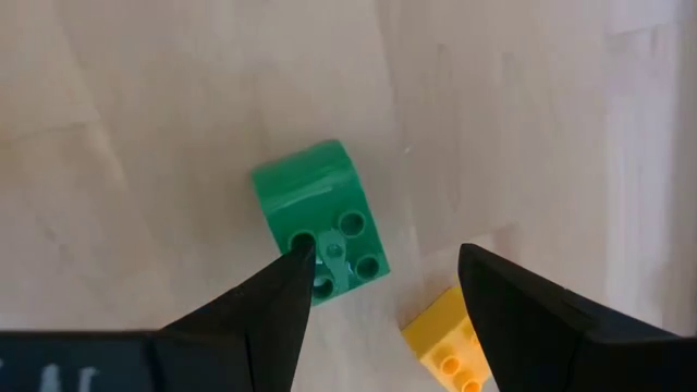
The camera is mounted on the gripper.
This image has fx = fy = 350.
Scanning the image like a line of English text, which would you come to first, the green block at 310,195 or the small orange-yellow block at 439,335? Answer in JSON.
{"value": "the green block"}
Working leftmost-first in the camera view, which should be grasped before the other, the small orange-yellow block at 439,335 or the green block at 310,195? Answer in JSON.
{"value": "the green block"}
